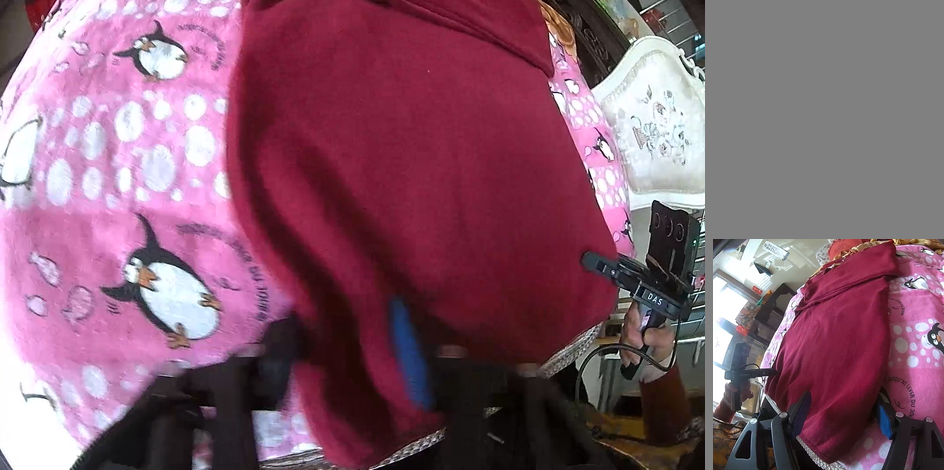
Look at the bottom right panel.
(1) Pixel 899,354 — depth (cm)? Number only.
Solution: 10.5
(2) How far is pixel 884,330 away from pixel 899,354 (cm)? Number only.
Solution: 3.5
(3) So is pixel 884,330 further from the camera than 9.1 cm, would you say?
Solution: yes
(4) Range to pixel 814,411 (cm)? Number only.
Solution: 14.4
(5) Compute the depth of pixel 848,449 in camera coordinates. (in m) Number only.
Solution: 0.085
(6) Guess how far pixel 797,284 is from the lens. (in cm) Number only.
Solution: 154.7
